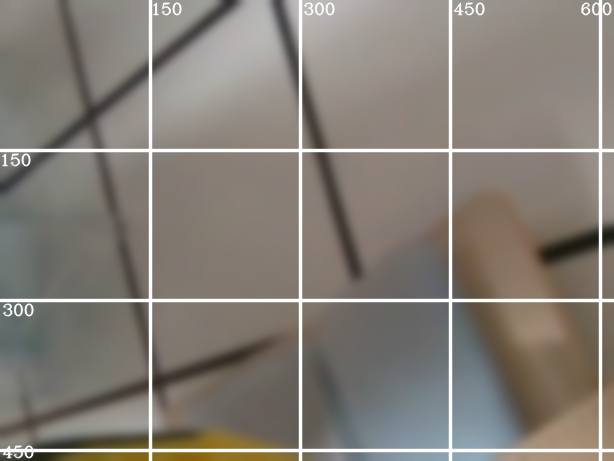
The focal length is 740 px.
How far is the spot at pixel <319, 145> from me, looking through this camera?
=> 20.3 cm
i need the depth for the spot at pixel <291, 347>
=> 20.8 cm
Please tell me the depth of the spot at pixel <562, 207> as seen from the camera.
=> 15.7 cm
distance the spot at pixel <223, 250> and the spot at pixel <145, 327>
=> 5.4 cm
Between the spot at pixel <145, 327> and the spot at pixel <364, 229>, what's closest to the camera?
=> the spot at pixel <364, 229>
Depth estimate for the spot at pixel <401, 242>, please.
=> 18.5 cm
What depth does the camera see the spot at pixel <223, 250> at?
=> 23.2 cm
